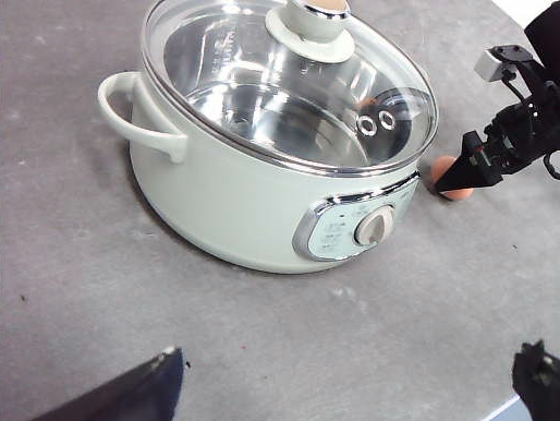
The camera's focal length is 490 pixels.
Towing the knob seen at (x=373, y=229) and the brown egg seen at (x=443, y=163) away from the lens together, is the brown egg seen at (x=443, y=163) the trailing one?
No.
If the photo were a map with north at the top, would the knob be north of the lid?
No.
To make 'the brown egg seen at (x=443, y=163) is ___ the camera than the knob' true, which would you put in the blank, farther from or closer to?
Farther from.
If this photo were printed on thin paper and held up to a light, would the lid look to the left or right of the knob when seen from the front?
Left.
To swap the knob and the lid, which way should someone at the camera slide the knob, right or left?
Left.
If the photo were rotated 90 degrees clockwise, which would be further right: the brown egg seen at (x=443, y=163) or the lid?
The lid.
